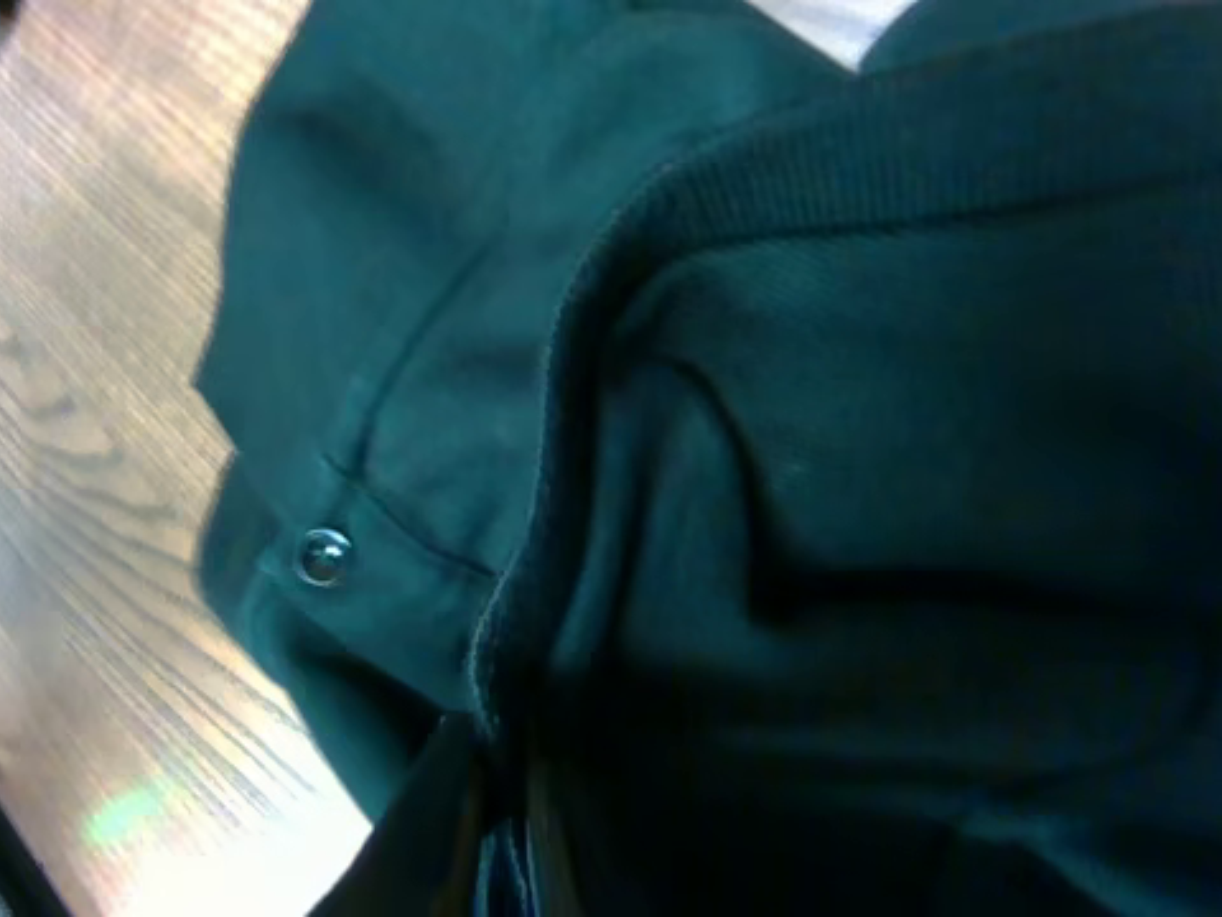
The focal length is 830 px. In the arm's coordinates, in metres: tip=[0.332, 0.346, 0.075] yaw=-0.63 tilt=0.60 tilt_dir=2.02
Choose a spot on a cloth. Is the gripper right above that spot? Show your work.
Cloth: pixel (759, 383)
Spot straight below the gripper: (652, 629)
Offset right in the image ~ 0.011 m
Offset up in the image ~ 0.040 m
Image right, in the arm's axes = (cos(yaw), sin(yaw)) = (cos(-0.63), sin(-0.63)) = (0.808, -0.589)
Image up, in the arm's axes = (-sin(yaw), cos(yaw)) = (0.589, 0.808)
Move = offset right * image right + offset up * image up = 0.011 * (0.808, -0.589) + 0.040 * (0.589, 0.808) = (0.032, 0.026) m
Target = tip + move = (0.332, 0.346) + (0.032, 0.026) = (0.364, 0.372) m
Distance to move = sqrt(0.032**2 + 0.026**2) = 0.041 m
Lined up (within 0.02 m)? 0.041 >= 0.02, so no
